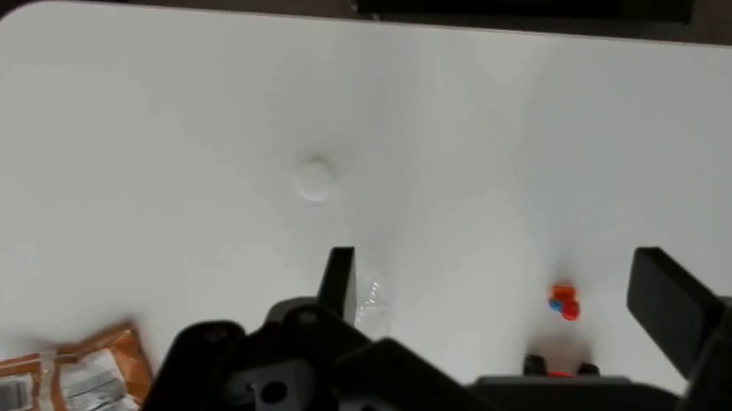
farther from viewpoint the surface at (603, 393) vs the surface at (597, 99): the surface at (597, 99)
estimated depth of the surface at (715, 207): 34.5 cm
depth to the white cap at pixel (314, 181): 39.7 cm
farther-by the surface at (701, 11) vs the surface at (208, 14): 57.7 cm
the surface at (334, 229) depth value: 40.1 cm
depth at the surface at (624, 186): 35.4 cm
